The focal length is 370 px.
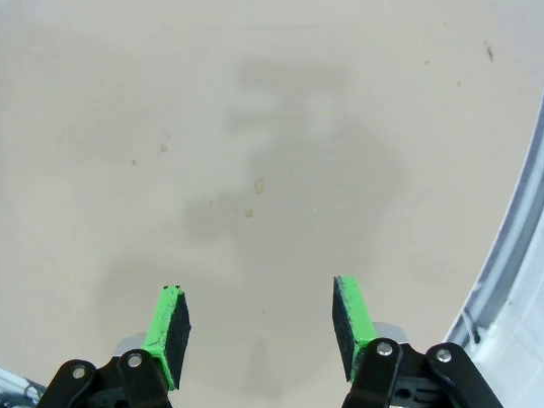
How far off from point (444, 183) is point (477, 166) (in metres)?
0.04

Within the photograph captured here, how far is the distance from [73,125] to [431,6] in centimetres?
30.4

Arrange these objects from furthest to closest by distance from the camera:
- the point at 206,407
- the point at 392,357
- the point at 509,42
the point at 206,407 → the point at 509,42 → the point at 392,357

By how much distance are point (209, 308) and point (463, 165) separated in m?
0.26

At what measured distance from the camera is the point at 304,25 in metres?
0.25

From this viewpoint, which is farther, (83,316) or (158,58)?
(83,316)

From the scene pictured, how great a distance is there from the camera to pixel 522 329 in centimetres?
58.6

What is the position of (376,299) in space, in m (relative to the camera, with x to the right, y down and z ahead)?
(0.096, 0.086, 0.318)

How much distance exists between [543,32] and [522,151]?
0.409 ft

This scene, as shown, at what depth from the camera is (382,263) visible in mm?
309

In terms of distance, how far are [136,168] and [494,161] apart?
309mm

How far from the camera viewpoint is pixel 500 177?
0.972 ft

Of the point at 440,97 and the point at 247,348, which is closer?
the point at 440,97

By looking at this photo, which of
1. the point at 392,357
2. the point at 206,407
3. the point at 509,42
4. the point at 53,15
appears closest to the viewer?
the point at 392,357

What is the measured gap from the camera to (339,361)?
33.5 centimetres

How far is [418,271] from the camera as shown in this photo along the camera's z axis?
314 mm

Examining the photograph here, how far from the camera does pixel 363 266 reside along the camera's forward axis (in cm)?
30.7

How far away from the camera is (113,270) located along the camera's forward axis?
290 millimetres

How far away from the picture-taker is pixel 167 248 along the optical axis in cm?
28.9

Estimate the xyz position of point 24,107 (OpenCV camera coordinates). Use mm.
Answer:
(-203, -82, 248)

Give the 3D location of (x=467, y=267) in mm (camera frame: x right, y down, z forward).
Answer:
(191, 60, 318)

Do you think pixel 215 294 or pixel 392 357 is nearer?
pixel 392 357

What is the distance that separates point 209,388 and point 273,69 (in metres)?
0.30
